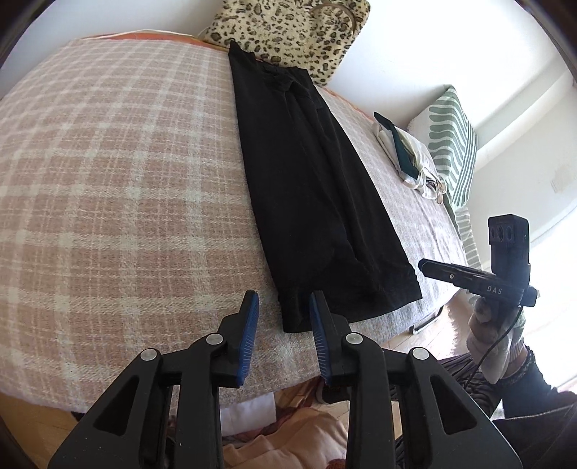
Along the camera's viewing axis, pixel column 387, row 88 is 66 cm out.
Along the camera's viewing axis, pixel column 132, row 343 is 9 cm out.
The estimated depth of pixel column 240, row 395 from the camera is 11 cm.
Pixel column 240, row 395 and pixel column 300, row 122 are 33 cm apart.
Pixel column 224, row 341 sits 7 cm from the camera.
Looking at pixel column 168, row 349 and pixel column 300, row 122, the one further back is pixel column 300, row 122.
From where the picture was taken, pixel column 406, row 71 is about 58 cm away.
